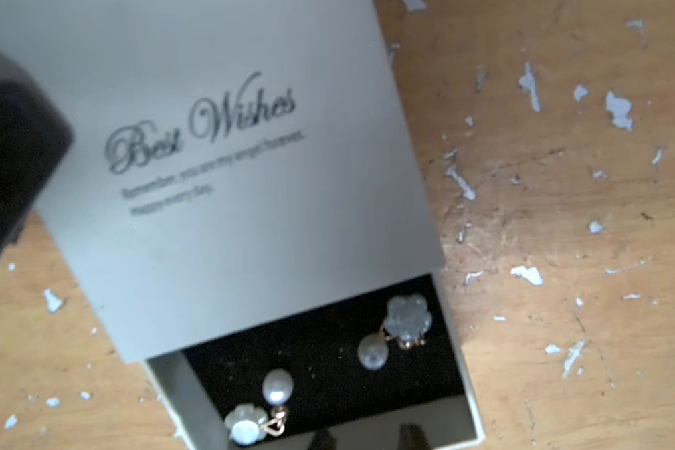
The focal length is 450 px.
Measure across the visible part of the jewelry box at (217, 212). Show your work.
Actual size ≈ 7.6 cm
Edges: (75, 276), (407, 127)
Apparent size = √((407 − 75)² + (276 − 127)²) = 364 px
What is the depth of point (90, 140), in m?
0.087
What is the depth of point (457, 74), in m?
0.117
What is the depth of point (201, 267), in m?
0.095
